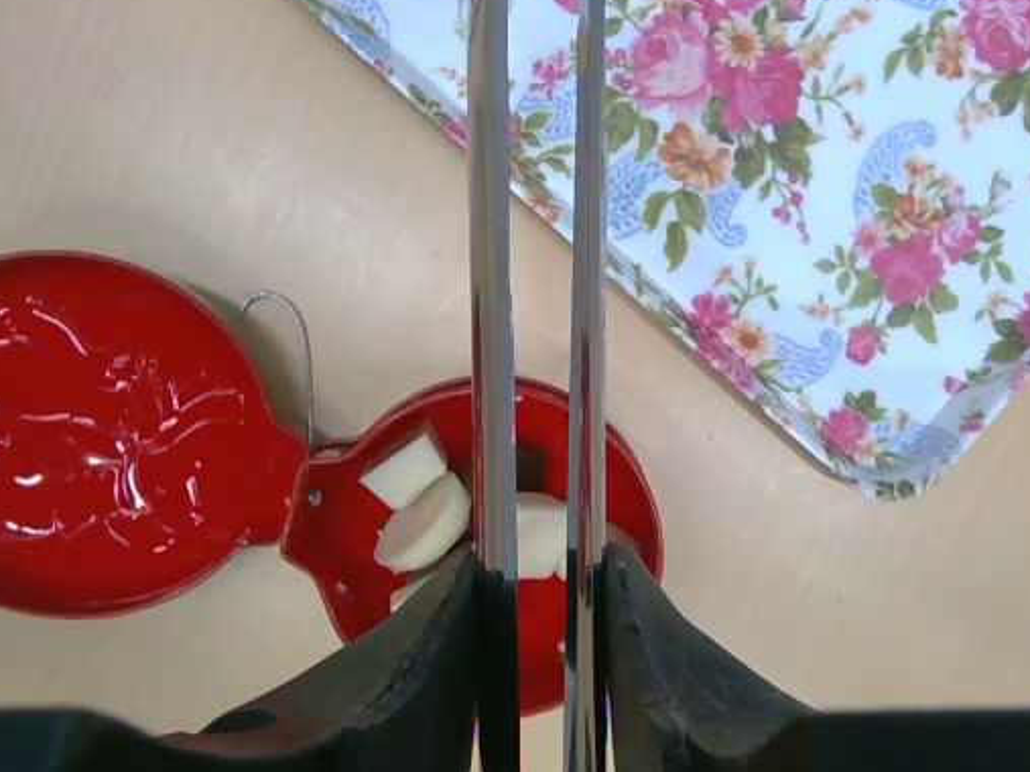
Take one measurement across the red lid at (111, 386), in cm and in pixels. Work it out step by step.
True span ≈ 11.0 cm
Opposite edges: (111, 259), (111, 612)
Span in the image = 612 − 259 = 353 px
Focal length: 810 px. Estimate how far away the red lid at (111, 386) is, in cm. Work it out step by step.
Depth = focal length × true span / span in the image = 810 × 11.0 / 353 = 25.2 cm
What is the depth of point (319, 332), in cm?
27.2
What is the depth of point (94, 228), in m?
0.262
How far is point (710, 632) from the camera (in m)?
0.297
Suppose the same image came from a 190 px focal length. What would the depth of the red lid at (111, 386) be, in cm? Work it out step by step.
Depth = focal length × true span / span in the image = 190 × 11.0 / 353 = 5.9 cm
